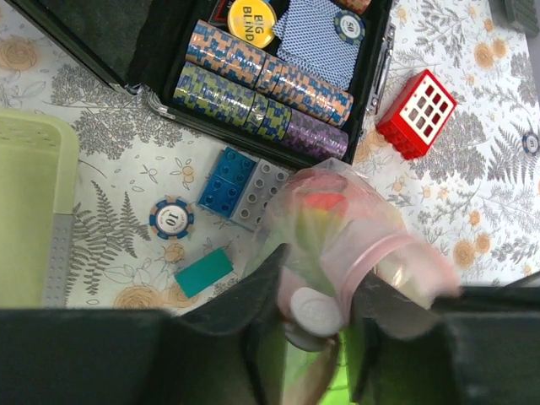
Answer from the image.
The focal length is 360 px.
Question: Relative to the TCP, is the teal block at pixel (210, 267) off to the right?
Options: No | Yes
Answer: No

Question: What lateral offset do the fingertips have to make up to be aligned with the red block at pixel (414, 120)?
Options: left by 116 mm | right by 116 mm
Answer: right by 116 mm

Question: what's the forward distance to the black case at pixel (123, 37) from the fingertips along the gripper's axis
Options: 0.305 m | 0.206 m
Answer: 0.206 m

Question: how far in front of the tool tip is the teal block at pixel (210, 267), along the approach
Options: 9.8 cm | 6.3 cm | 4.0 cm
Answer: 9.8 cm

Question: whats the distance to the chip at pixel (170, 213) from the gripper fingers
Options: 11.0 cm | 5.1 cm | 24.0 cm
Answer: 24.0 cm

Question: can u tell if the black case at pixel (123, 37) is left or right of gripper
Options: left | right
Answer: left

